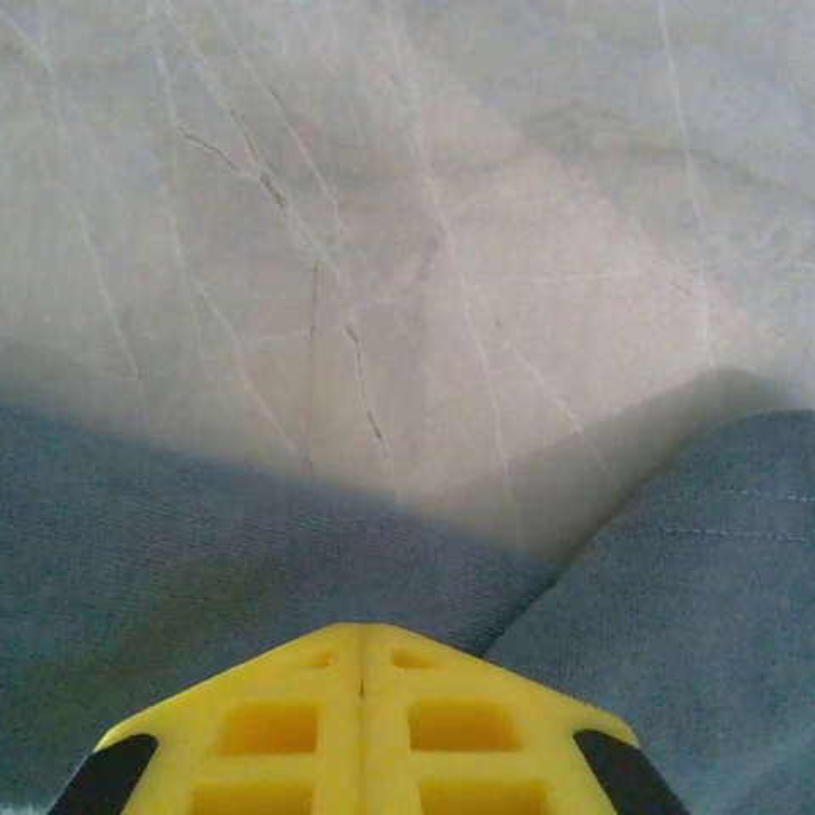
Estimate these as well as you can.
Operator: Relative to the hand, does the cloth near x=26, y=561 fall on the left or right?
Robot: Left.
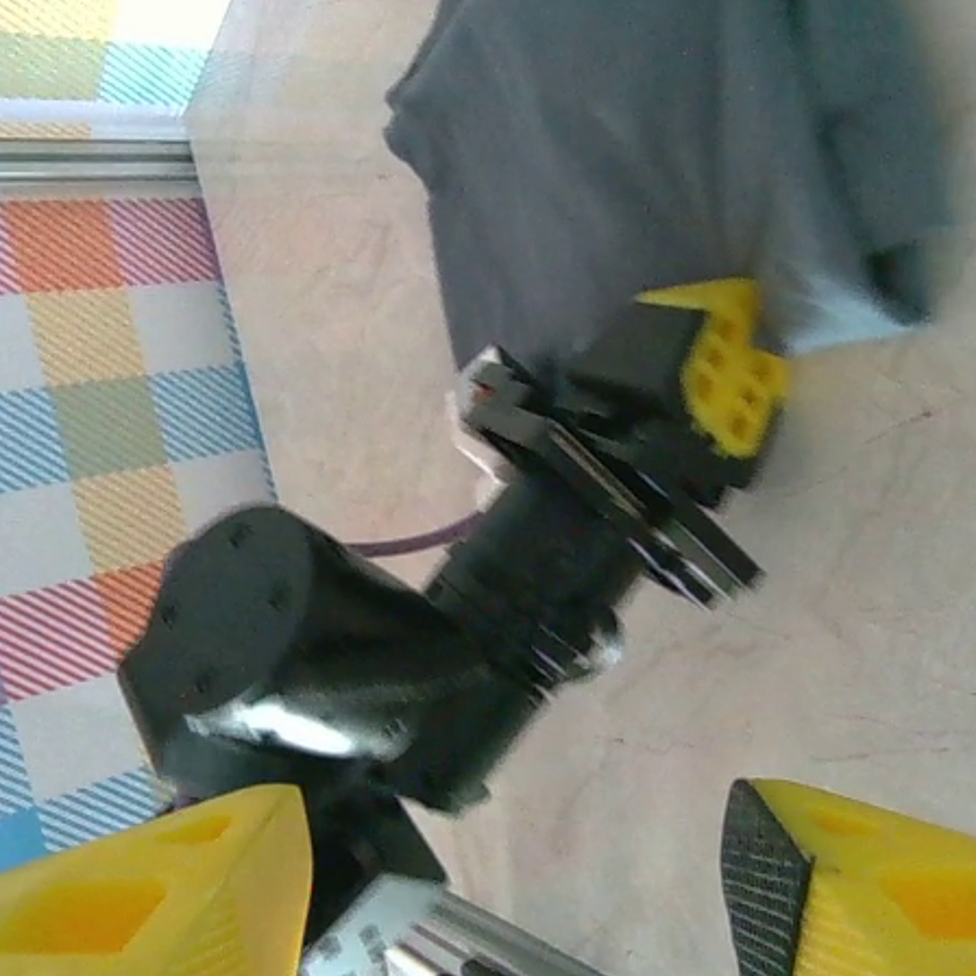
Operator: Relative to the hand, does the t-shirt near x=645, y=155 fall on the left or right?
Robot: Right.
